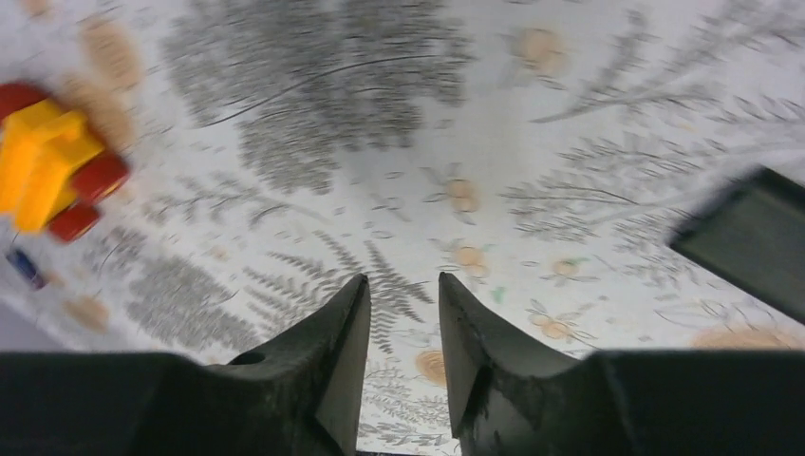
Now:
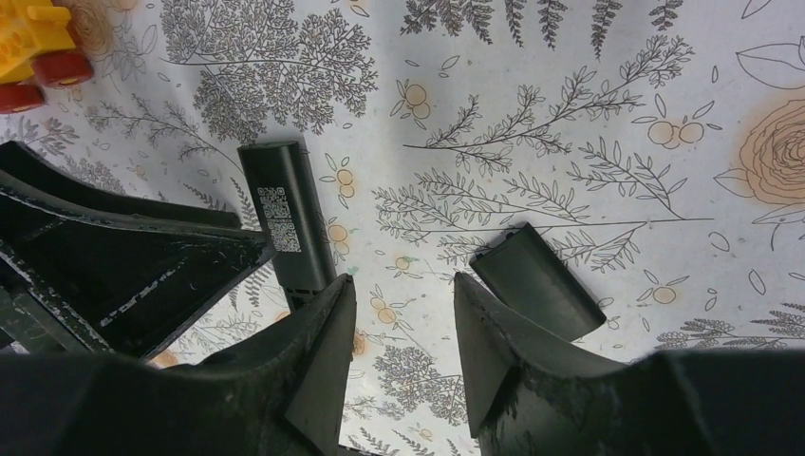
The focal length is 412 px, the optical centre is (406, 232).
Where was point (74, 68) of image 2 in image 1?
[111, 172]
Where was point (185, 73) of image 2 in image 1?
[220, 133]
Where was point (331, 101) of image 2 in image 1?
[413, 99]
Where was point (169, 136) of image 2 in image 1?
[231, 208]
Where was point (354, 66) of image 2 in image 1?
[430, 39]
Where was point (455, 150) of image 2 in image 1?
[617, 103]
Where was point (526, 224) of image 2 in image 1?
[763, 171]
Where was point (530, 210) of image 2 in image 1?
[765, 148]
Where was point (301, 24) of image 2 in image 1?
[337, 12]
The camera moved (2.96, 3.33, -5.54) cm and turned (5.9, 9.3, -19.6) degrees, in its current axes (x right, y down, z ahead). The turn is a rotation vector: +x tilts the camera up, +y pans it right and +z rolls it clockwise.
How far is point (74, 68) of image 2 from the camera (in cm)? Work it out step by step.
Match in image 1: (111, 172)
Lens distortion: small
Corrected for the turn = (111, 172) rotated by (-5.9, -9.3, 19.6) degrees = (43, 91)
Parallax in x = 43 - 74 = -31 px
Pixels from centre = 43 - 406 = -363 px
Depth = (focal length · move right - pixels from centre · move ahead) / parallax = (412 · 2.96 - (-363) · (-5.54)) / (-31) = (1219.52 - 2011.02) / (-31) = -791.5 / (-31) = 25.5 cm
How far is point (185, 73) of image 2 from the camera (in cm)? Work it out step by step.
Match in image 1: (220, 133)
Lens distortion: small
Corrected for the turn = (220, 133) rotated by (-5.9, -9.3, 19.6) degrees = (182, 99)
Parallax in y = 99 - 73 = 26 px
Pixels from centre = 99 - 232 = -133 px
Depth = (focal length · move down - pixels from centre · move ahead) / parallax = (412 · 3.33 - (-133) · (-5.54)) / 26 = (1371.96 - 736.82) / 26 = 635.14 / 26 = 24.4 cm
